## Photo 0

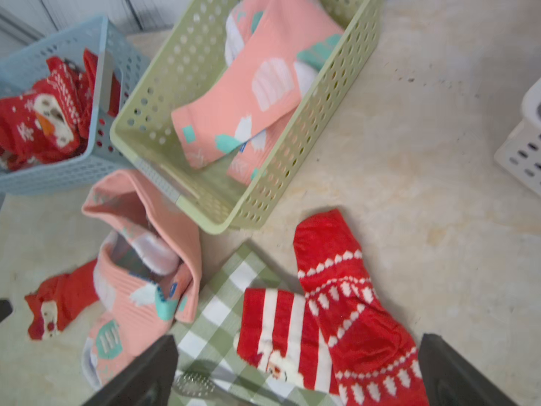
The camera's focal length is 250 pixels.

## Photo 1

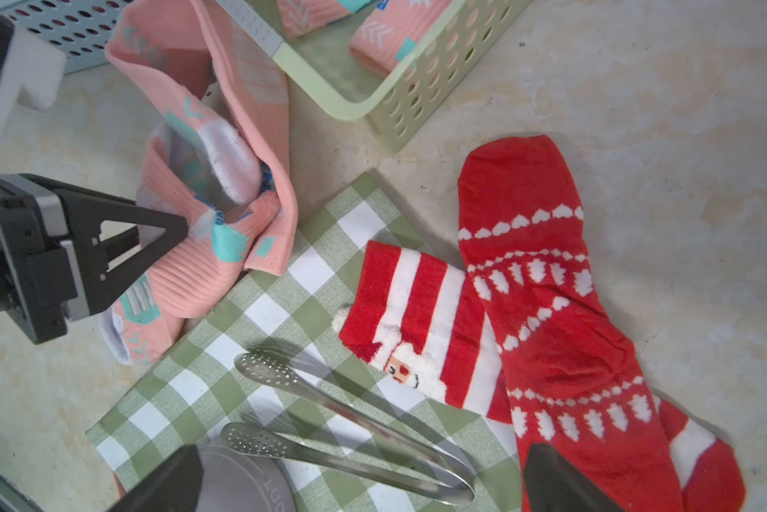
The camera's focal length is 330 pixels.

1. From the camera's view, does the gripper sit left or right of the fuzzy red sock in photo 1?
Left.
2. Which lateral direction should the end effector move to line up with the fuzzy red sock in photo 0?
Left.
